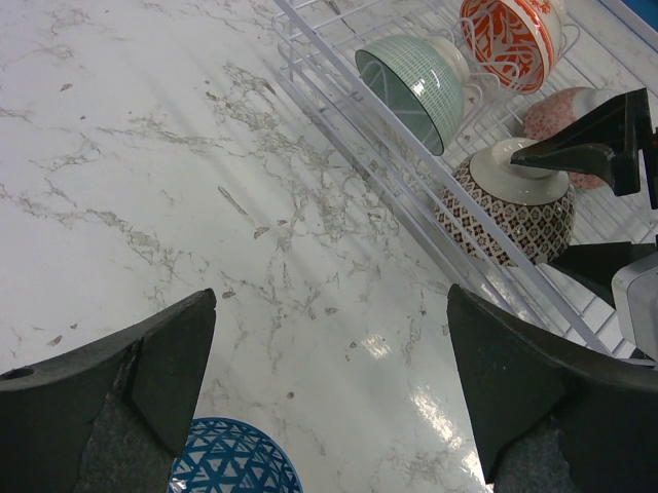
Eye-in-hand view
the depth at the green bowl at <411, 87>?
~11 in
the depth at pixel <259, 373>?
~12 in
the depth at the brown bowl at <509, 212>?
~12 in
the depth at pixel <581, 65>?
~21 in
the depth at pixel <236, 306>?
~13 in
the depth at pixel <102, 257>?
~13 in
